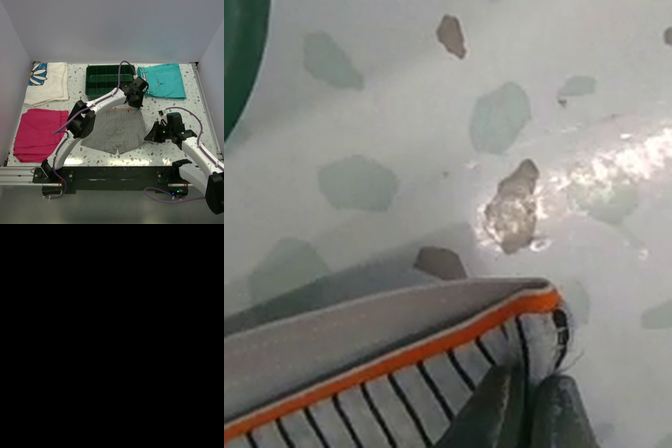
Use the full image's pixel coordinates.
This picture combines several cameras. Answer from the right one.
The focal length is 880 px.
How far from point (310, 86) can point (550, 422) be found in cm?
9.3

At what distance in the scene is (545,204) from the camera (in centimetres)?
19.1

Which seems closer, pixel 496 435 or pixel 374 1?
pixel 496 435

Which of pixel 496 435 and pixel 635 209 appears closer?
pixel 496 435

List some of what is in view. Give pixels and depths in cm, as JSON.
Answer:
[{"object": "underwear", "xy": [301, 428], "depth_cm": 19.6}]

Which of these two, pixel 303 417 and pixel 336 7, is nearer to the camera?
pixel 336 7

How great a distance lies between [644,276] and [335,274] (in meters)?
0.07

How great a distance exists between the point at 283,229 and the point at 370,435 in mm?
50

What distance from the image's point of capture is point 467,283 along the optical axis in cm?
19.1

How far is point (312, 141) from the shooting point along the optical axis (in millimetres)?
181

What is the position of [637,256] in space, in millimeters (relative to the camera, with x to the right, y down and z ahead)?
(44, 8, 198)

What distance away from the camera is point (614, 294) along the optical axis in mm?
199

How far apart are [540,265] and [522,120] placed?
3.3 cm

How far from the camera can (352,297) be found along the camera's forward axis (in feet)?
0.62

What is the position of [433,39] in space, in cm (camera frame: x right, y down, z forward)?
(-0.2, -3.7, 17.8)

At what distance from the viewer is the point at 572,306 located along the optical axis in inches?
7.82

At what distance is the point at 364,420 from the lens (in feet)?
0.64

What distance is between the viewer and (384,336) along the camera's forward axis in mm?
191
